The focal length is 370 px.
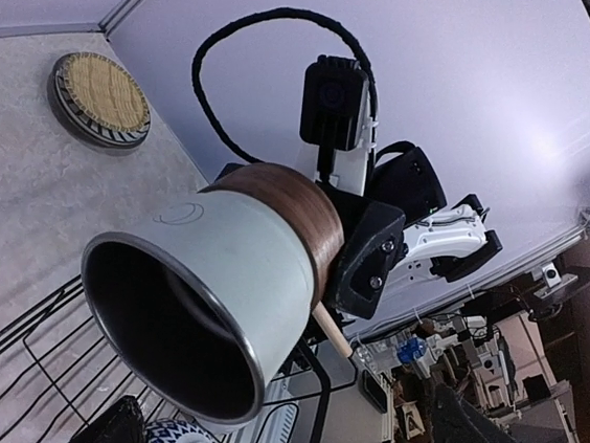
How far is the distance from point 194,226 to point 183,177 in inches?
24.85

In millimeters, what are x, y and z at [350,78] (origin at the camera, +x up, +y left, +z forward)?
(79, -31, 193)

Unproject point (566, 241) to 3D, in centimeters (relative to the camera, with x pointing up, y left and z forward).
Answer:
(-4.4, -67.5, 74.8)

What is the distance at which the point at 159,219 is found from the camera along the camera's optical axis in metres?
0.103

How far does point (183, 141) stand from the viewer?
82.0 cm

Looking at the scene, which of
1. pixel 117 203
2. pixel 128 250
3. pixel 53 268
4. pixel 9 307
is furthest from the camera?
pixel 117 203

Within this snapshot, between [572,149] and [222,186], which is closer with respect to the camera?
[222,186]

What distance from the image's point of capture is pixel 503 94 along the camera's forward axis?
2.168 ft

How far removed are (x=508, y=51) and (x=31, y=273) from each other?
2.914 ft

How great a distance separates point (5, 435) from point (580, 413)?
497.2cm

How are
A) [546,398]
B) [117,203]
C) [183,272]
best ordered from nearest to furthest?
[183,272]
[117,203]
[546,398]

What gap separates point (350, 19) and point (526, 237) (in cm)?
63.7

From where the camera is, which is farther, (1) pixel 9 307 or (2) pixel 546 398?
(2) pixel 546 398

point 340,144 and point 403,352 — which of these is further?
point 403,352

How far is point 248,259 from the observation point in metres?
0.103

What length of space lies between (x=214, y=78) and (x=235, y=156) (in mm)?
183

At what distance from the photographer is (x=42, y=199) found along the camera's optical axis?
1.285 ft

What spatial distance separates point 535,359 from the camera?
3644mm

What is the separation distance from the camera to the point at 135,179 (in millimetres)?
569

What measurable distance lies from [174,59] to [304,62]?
0.293 m

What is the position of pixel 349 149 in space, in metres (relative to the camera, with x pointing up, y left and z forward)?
(0.043, -0.033, 0.215)

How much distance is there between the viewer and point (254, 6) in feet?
2.207

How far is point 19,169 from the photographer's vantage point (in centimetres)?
37.5
